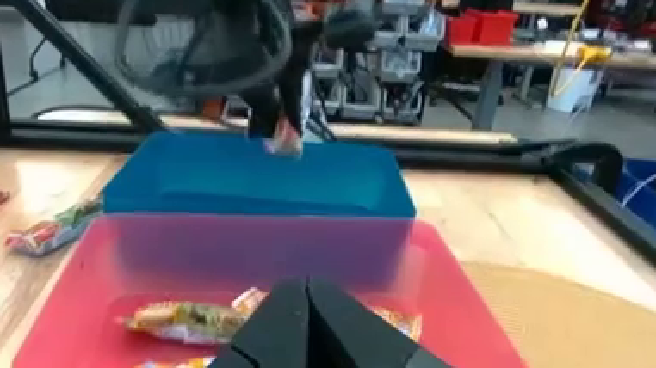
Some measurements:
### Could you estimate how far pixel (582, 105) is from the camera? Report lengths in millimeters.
roughly 3773 millimeters

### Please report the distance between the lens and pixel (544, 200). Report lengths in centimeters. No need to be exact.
roughly 68 centimeters

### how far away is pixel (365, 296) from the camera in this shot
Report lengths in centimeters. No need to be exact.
roughly 45 centimeters

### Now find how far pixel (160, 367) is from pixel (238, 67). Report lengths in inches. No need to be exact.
roughly 8 inches

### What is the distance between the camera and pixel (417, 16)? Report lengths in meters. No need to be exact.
roughly 2.19 meters

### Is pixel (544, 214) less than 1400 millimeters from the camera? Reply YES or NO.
YES

